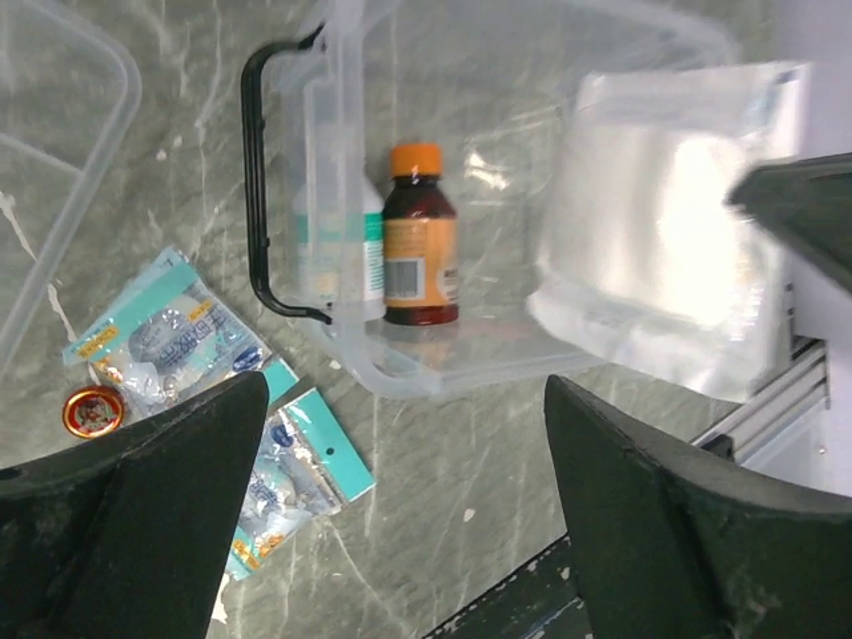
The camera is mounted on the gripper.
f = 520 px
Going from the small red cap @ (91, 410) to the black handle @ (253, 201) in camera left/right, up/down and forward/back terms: 7 cm to the right, 11 cm up and 3 cm forward.
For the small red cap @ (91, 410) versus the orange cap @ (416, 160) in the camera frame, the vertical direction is down.
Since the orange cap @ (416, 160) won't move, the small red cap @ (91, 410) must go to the right in the image to meet it.
